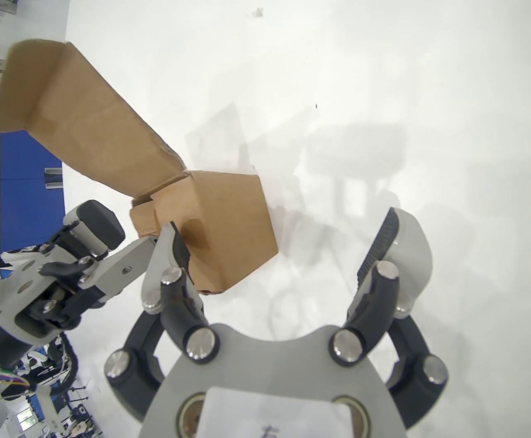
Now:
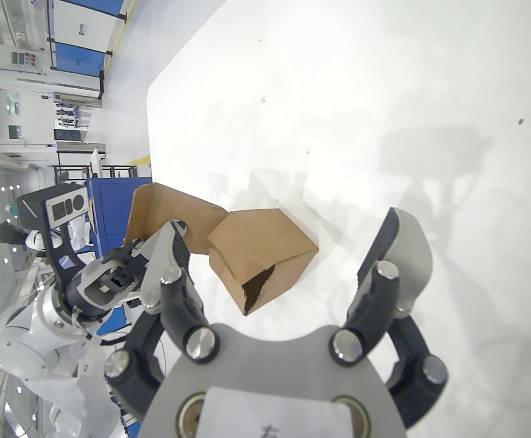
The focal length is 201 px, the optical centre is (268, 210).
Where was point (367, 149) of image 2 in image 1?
[412, 114]
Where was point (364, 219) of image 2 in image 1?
[383, 211]
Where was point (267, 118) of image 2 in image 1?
[262, 38]
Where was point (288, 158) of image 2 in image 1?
[285, 106]
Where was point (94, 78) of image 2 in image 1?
out of view
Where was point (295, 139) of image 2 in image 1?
[303, 79]
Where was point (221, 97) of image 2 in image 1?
out of view
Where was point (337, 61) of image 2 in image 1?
out of view
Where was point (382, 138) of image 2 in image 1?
[438, 104]
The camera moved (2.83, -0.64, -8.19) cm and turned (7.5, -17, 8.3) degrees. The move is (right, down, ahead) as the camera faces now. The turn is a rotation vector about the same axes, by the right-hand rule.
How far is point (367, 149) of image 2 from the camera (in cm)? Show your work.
In image 1: (412, 114)
Lens distortion: small
Without the rotation = (412, 114) rotated by (-7.5, 17, -8.3) degrees = (494, 93)
Shift in x = 494 - 367 = 127 px
Pixels from centre = 494 - 268 = 226 px
Depth = (focal length * move right - pixels from centre * move ahead) / shift = (201 * 2.83 - 226 * (-8.19)) / 127 = (568.83 - (-1850.94)) / 127 = 2419.77 / 127 = 19.1 cm
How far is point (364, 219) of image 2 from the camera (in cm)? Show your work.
In image 1: (383, 211)
Lens distortion: small
Without the rotation = (383, 211) rotated by (-7.5, 17, -8.3) degrees = (483, 215)
Shift in x = 483 - 364 = 119 px
Pixels from centre = 483 - 268 = 215 px
Depth = (focal length * move right - pixels from centre * move ahead) / shift = (201 * 2.83 - 215 * (-8.19)) / 119 = (568.83 - (-1760.85)) / 119 = 2329.68 / 119 = 19.6 cm
